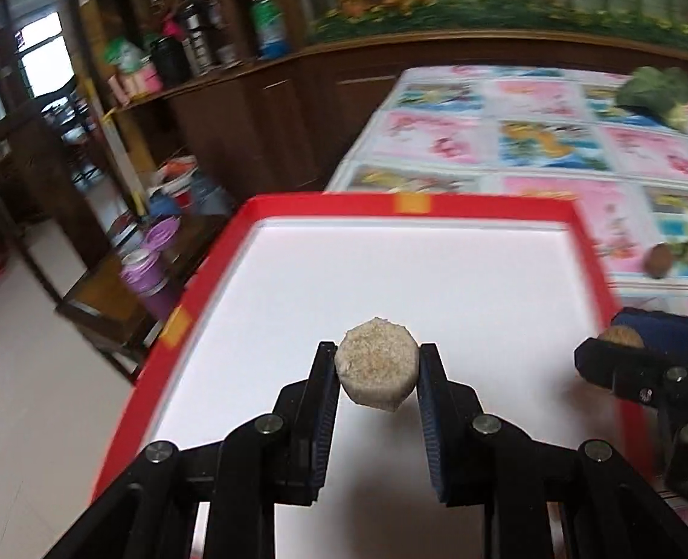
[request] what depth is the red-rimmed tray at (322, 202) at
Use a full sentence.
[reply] The depth of the red-rimmed tray at (322, 202) is 11.5 in.
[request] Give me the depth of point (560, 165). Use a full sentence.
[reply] Seen from the camera, point (560, 165) lies at a depth of 12.6 in.
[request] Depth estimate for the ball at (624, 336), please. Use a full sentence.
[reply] The ball at (624, 336) appears at a camera distance of 4.4 in.
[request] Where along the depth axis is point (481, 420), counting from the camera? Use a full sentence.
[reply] From the viewpoint of this photo, point (481, 420) is 3.1 in away.
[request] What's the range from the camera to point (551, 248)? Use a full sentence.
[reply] Looking through the camera, point (551, 248) is about 9.5 in away.
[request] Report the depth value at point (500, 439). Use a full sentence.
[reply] Looking through the camera, point (500, 439) is about 2.8 in away.
